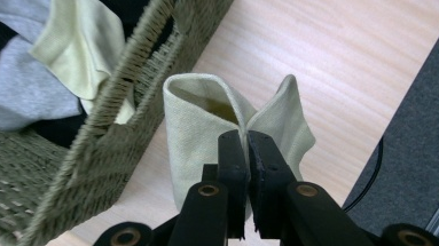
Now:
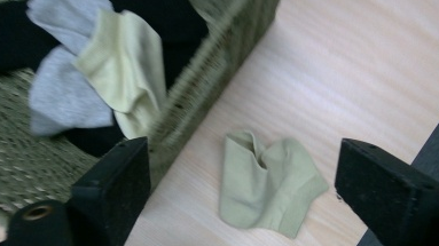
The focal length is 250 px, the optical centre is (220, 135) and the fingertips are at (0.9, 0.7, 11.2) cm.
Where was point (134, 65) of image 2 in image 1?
[91, 47]
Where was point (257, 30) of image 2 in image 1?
[216, 2]
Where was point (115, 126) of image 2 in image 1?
[82, 114]
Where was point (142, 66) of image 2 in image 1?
[100, 49]
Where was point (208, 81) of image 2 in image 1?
[162, 56]
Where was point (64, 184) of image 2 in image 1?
[33, 177]
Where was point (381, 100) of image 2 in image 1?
[352, 66]
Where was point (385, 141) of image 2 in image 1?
[359, 107]
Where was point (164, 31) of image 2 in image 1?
[124, 12]
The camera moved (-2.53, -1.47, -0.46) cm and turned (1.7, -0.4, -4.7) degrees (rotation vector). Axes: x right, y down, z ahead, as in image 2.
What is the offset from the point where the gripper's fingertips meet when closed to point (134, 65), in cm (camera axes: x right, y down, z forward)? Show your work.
In image 1: (91, 47)
Lens distortion: small
With the camera's turn undone = (91, 47) rotated by (-1.7, 0.4, 4.7) degrees = (102, 46)
Parallax in x = 102 − 134 = -32 px
Pixels from centre = 102 − 220 = -118 px
Depth = (focal length × move right − pixels from centre × move ahead) / parallax = (250 × (-2.53) − (-118) × (-0.46)) / (-32) = (-632.5 − 54.28) / (-32) = -686.78 / (-32) = 21.5 cm
Right of the camera = (x − centre x) × depth / focal length = (134 − 220) × 21.5 / 250 = -7.4 cm
Down from the camera = (y − centre y) × depth / focal length = (65 − 135) × 21.5 / 250 = -6.0 cm
From the fingertips = (right, down, depth) − fingertips = (-7.4, -6.0, 21.5) − (0.9, 0.7, 11.2) = (-8.3, -6.7, 10.3) cm
Is that point where the fingertips would close? no
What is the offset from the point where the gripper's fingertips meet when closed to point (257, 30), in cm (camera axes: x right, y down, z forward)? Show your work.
In image 1: (216, 2)
Lens distortion: small
With the camera's turn undone = (216, 2) rotated by (-1.7, 0.4, 4.7) degrees = (228, 12)
Parallax in x = 228 − 257 = -29 px
Pixels from centre = 228 − 220 = 8 px
Depth = (focal length × move right − pixels from centre × move ahead) / parallax = (250 × (-2.53) − 8 × (-0.46)) / (-29) = (-632.5 − (-3.68)) / (-29) = -628.82 / (-29) = 21.7 cm
Right of the camera = (x − centre x) × depth / focal length = (257 − 220) × 21.7 / 250 = 3.2 cm
Down from the camera = (y − centre y) × depth / focal length = (30 − 135) × 21.7 / 250 = -9.1 cm
From the fingertips = (right, down, depth) − fingertips = (3.2, -9.1, 21.7) − (0.9, 0.7, 11.2) = (2.3, -9.8, 10.5) cm
Is that point where the fingertips would close? no
